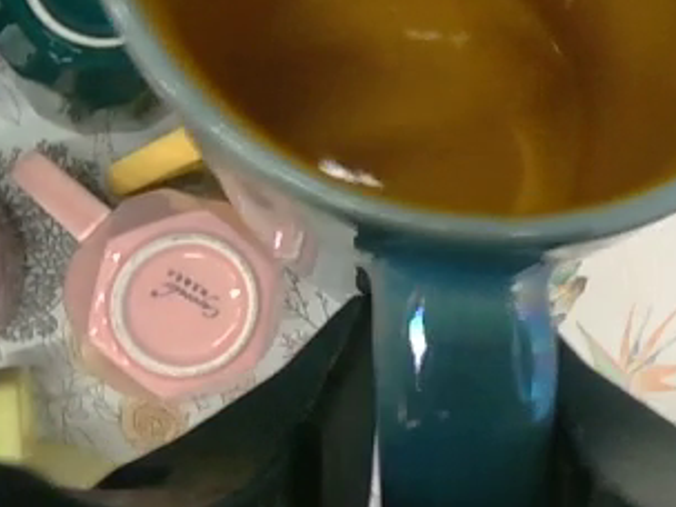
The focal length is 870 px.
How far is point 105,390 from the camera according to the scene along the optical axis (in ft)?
1.31

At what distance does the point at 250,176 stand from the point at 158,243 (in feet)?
0.70

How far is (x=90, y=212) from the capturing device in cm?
31.7

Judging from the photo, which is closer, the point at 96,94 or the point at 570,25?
the point at 570,25

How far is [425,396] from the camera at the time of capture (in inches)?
3.55

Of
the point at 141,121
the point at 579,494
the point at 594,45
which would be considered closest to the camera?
the point at 579,494

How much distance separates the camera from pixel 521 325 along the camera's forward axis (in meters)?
0.09

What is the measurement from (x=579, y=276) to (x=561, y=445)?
1.249ft

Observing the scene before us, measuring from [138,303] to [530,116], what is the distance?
0.17 metres

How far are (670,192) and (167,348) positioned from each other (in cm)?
23.7

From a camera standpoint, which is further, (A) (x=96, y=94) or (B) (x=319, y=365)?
(A) (x=96, y=94)

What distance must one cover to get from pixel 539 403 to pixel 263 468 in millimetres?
29

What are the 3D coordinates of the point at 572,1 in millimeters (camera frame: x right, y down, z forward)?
(41, -45, 148)

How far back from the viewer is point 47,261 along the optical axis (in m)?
0.39

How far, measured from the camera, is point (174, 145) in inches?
13.05

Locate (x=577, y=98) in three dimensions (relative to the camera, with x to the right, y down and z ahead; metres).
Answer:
(0.045, -0.029, 0.159)

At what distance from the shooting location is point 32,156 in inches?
13.23

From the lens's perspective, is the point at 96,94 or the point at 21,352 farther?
the point at 21,352

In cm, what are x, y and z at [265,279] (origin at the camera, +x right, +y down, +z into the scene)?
(-2.4, 0.8, 30.6)

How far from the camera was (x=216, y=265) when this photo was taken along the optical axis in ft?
0.98

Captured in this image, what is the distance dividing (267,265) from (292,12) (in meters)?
0.16

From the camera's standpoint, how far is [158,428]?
1.333 feet

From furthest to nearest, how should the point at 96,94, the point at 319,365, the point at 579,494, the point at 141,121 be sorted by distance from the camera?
the point at 141,121
the point at 96,94
the point at 319,365
the point at 579,494
